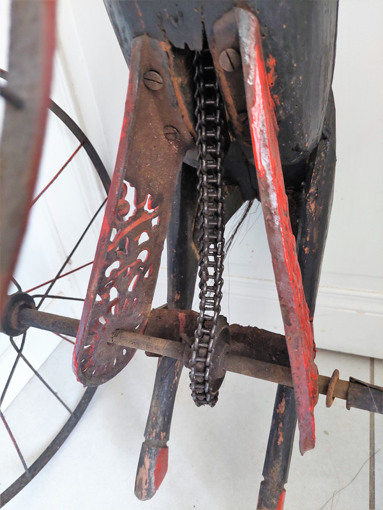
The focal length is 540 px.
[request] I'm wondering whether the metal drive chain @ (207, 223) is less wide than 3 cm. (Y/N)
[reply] Y
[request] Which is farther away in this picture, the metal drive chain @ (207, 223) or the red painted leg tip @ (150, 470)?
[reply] the red painted leg tip
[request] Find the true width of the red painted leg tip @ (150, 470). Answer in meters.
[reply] 0.021 m
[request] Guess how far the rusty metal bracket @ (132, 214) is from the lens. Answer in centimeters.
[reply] 33.6 cm
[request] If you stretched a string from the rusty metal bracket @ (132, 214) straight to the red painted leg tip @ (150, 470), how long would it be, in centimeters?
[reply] 19.7 cm
